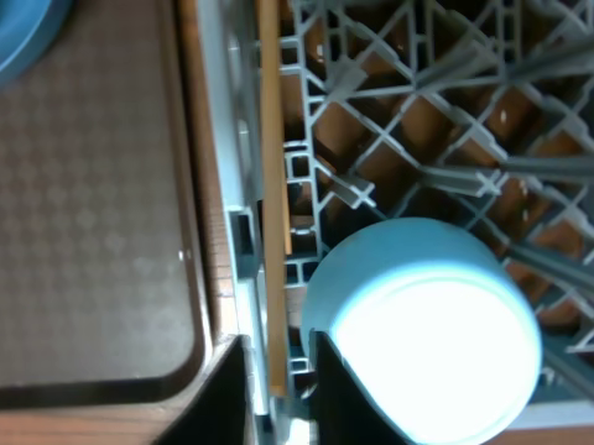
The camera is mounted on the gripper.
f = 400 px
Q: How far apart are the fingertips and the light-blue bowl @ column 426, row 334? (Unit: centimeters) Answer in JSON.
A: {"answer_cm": 10.4}
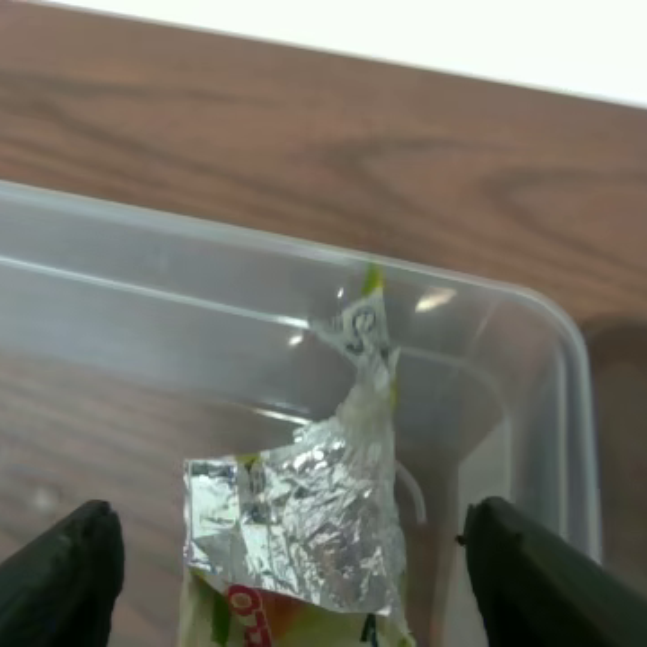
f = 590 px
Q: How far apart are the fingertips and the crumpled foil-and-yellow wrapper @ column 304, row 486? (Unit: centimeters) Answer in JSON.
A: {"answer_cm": 5.4}
